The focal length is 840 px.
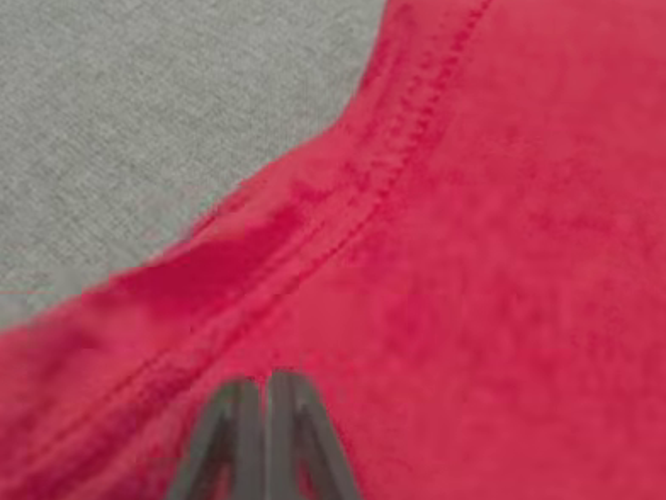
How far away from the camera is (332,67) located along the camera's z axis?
0.21 meters

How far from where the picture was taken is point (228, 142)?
0.20m

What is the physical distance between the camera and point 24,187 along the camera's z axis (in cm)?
19.4

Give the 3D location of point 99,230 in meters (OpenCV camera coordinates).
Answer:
(-0.051, -0.004, 0.179)

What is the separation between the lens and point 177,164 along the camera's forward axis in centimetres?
19.2

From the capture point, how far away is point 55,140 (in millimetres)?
205

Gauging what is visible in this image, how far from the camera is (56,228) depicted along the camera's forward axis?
182 mm

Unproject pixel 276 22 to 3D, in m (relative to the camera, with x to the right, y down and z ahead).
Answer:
(-0.016, -0.061, 0.231)

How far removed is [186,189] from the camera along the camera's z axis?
0.607 ft

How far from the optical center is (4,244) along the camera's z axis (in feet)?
0.59

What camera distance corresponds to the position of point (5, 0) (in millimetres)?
262

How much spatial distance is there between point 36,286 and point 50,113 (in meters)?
0.06

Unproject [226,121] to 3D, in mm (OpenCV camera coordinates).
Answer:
(-26, -31, 201)
